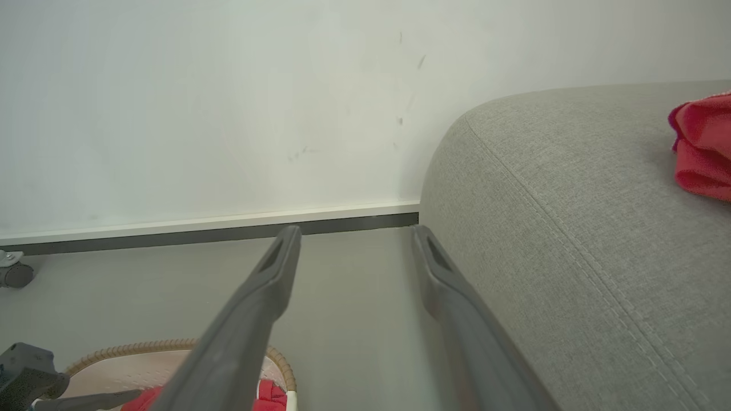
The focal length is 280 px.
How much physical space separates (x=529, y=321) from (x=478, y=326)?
5.89 inches

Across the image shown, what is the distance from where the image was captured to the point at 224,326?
0.219 ft

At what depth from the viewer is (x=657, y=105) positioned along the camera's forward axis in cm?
24.0

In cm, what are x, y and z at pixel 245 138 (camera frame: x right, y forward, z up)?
(-21.5, 48.8, 15.7)

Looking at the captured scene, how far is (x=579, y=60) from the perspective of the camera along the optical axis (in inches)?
16.63

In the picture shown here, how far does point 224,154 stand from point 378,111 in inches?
11.57

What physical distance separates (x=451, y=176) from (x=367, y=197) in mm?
285

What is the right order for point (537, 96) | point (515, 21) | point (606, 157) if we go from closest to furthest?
1. point (606, 157)
2. point (537, 96)
3. point (515, 21)

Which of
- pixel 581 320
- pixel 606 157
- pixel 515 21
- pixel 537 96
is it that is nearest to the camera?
pixel 581 320

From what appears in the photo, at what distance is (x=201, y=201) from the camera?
569 mm

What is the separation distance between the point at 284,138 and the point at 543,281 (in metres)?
0.45

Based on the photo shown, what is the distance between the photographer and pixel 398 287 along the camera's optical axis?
1.731 ft

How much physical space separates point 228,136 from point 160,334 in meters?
0.38

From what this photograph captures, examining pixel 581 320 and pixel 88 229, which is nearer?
pixel 581 320

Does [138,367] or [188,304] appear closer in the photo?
[138,367]

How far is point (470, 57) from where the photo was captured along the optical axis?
41.9cm

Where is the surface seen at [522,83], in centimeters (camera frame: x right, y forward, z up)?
(25.7, 44.3, 23.7)

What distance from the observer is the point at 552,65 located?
427 millimetres

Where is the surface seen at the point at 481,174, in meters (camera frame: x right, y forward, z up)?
(0.110, 0.262, 0.050)

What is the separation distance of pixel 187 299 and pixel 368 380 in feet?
1.26

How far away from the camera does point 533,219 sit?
0.20 m

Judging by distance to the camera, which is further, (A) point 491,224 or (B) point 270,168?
(B) point 270,168

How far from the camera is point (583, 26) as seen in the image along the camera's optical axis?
391 millimetres
